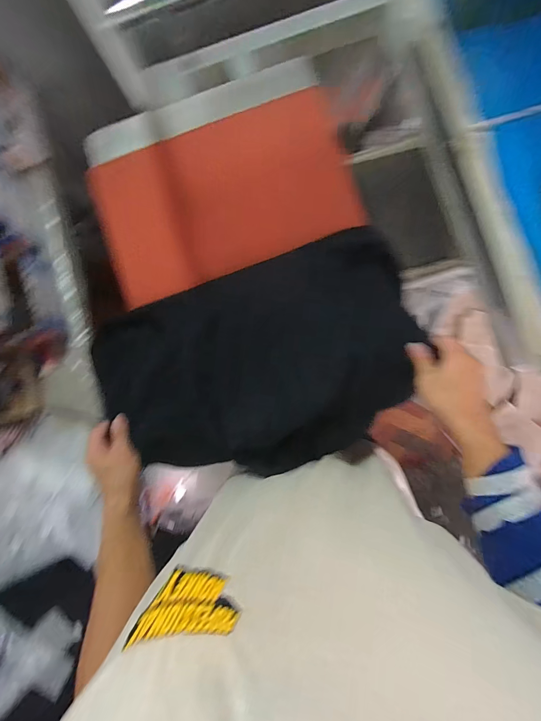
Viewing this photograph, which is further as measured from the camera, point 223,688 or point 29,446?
point 29,446

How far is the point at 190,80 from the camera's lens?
63.7 centimetres

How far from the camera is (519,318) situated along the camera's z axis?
0.381 meters

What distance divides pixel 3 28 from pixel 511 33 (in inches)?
33.54

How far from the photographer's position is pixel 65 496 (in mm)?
642

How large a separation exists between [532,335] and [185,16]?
0.861 metres

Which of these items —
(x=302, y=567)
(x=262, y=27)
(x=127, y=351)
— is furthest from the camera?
(x=262, y=27)

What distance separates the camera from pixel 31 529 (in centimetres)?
63.0

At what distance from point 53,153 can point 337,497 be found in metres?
0.906

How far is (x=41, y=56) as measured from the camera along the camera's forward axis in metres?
0.636

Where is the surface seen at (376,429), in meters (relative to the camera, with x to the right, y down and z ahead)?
(0.495, 0.320, 1.427)

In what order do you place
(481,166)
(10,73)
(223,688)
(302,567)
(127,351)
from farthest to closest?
(10,73), (127,351), (481,166), (302,567), (223,688)

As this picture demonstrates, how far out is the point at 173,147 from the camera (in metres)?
0.477

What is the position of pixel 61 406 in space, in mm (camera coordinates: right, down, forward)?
(-445, 98, 652)

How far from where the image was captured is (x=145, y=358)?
1.649 ft

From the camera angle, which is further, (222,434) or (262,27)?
(262,27)

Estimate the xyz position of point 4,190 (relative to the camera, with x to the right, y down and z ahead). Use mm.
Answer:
(-523, -334, 602)

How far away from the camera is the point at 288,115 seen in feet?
1.558

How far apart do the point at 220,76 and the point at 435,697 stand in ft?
3.081

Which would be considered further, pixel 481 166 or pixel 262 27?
pixel 262 27

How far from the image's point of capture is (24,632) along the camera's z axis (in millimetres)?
575

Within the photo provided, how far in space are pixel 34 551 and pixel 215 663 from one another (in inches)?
25.91

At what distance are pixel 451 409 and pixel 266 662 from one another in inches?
12.84
